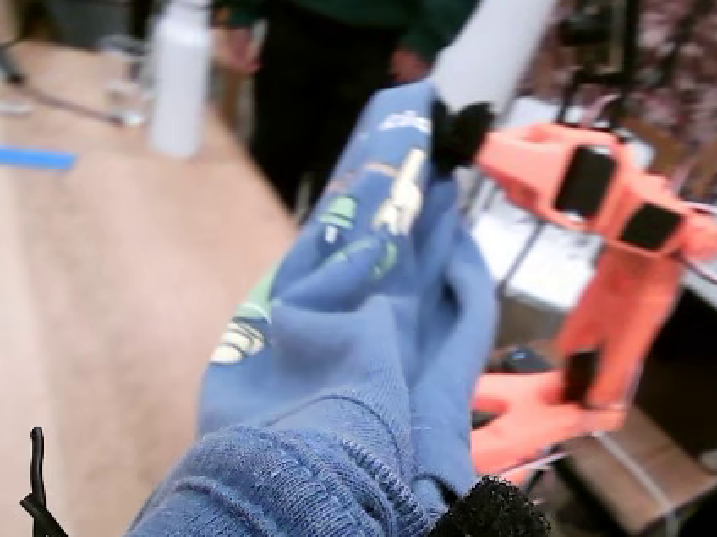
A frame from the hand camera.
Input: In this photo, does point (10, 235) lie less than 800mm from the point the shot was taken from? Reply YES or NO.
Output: YES
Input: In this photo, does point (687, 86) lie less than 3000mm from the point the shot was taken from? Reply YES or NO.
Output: YES
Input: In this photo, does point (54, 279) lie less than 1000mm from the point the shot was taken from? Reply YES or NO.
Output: YES
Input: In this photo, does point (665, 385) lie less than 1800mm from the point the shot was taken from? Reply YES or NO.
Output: YES
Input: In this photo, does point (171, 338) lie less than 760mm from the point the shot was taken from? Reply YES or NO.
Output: YES
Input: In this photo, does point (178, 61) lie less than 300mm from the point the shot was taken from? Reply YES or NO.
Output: NO
